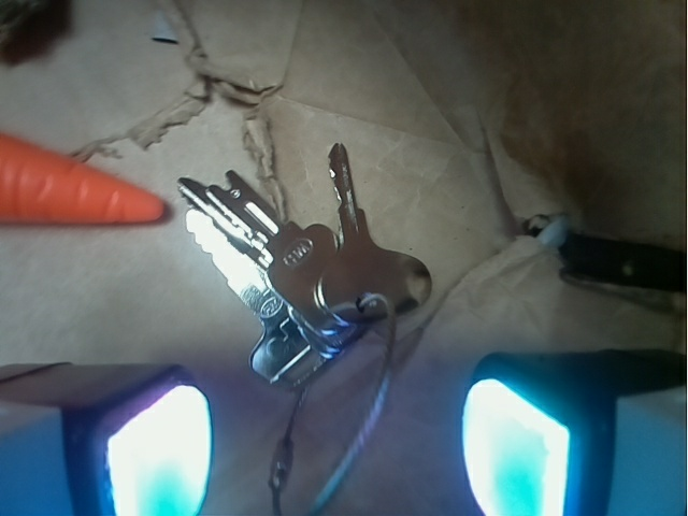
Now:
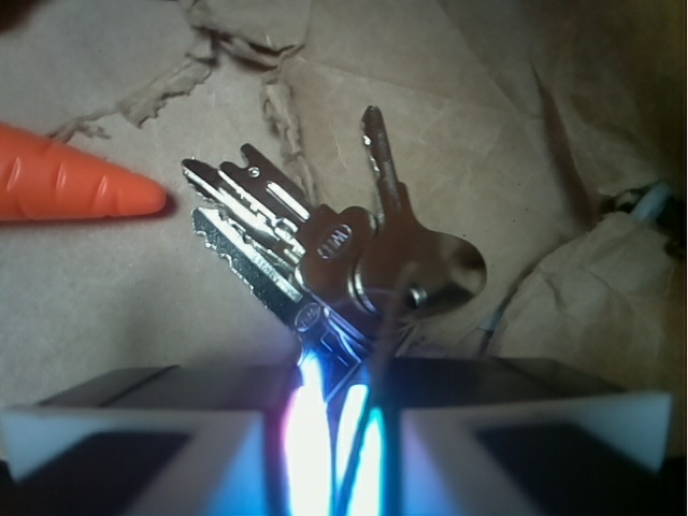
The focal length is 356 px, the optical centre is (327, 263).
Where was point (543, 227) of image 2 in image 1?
[480, 244]
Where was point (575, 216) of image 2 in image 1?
[506, 237]
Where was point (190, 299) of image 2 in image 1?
[180, 290]
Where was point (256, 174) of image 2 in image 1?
[237, 195]
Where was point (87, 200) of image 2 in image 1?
[102, 208]
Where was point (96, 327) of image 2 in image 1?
[104, 309]
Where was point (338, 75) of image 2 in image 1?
[310, 111]
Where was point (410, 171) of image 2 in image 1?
[366, 193]
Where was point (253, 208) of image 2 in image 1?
[233, 222]
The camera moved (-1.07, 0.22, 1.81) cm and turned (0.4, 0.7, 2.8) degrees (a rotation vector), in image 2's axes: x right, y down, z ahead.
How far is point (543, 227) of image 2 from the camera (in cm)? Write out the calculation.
In image 1: (480, 244)
Lens distortion: too large to triangulate
Depth by eye: about 8.8 cm
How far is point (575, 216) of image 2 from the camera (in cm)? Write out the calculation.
In image 1: (506, 237)
Lens distortion: too large to triangulate
Depth by eye: about 8.3 cm
